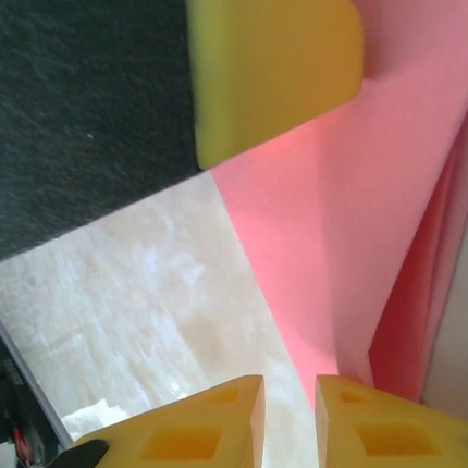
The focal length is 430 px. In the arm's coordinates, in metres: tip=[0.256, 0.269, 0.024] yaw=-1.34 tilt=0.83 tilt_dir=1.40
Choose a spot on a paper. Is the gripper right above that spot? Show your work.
Paper: at (376, 185)
Spot straight below the gripper: (334, 371)
Offset right in the image ≈ 0.012 m
Offset up in the image ≈ 0.046 m
Image right, in the arm's axes = (cos(yaw), sin(yaw)) = (cos(-1.34), sin(-1.34)) = (0.229, -0.973)
Image up, in the arm's axes = (-sin(yaw), cos(yaw)) = (0.973, 0.229)
Move = offset right × image right + offset up × image up = 0.012 × (0.229, -0.973) + 0.046 × (0.973, 0.229) = (0.048, -0.001) m
Target = tip + move = (0.256, 0.269) + (0.048, -0.001) = (0.304, 0.268) m
Distance to move = √(0.048² + (-0.001)²) = 0.048 m
Lined up (within 0.02 m)? 0.048 ≥ 0.02, so no
